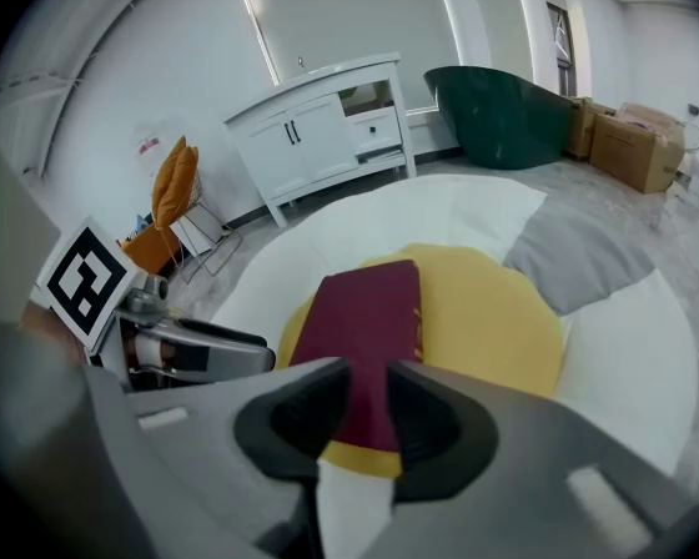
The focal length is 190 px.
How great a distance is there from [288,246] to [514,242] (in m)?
0.508

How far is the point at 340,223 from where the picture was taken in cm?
49.7

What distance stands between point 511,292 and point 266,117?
3.987ft

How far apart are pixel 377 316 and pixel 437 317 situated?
7.4 centimetres

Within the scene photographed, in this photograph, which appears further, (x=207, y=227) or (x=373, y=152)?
(x=207, y=227)

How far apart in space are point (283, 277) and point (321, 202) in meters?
1.062

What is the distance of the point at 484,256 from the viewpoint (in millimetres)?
246

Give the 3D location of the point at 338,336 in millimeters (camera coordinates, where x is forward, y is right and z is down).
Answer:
(212, -13, 65)

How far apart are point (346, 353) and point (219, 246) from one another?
180.2 centimetres

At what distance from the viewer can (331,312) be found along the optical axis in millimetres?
243

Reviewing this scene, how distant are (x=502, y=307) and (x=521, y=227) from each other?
22.1 cm

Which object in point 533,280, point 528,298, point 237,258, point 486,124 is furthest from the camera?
point 237,258

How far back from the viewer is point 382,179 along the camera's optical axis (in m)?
1.274

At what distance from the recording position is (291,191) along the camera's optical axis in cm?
105.5

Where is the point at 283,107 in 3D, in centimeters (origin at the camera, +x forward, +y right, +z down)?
(73.8, -35.7, -86.1)

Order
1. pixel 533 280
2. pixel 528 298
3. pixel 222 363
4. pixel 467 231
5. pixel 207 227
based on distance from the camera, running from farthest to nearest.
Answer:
1. pixel 207 227
2. pixel 467 231
3. pixel 533 280
4. pixel 528 298
5. pixel 222 363

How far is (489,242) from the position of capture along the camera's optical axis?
0.938ft

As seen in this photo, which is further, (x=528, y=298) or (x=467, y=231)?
(x=467, y=231)

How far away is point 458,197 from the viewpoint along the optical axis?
39.8 cm

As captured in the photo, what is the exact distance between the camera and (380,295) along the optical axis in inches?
8.93

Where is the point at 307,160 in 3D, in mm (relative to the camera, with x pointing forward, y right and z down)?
(939, -245, -659)

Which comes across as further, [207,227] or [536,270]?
[207,227]

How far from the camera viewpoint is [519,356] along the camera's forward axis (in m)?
0.142
